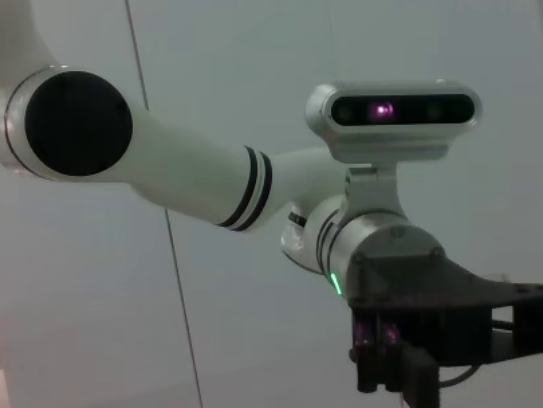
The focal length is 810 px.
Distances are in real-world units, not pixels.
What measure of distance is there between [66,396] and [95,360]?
8.7 cm

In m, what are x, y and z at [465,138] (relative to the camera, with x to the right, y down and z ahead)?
(0.350, -0.117, 1.446)

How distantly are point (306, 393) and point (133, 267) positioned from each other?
395 mm

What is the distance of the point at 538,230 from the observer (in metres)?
1.438

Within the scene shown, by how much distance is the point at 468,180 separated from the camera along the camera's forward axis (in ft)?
4.757

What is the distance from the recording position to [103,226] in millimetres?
1534

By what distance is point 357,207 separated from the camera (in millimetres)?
569

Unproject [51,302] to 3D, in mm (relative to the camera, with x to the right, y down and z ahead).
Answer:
(-409, 182, 1551)

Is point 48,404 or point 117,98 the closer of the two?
point 117,98

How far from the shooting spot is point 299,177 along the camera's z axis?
2.105ft

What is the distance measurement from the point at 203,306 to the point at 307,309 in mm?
194

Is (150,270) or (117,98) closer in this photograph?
(117,98)

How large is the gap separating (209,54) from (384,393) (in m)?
0.697

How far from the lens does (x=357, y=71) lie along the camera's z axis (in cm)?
146.2

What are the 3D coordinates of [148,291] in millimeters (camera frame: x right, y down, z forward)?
(-229, 163, 1533)

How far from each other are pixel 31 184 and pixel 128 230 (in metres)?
0.199

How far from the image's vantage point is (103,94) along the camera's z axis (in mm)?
537

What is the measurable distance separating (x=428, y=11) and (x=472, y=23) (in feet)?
0.267

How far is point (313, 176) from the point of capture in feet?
2.118

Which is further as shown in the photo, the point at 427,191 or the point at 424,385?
the point at 427,191

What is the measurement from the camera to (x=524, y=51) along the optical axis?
141.8cm
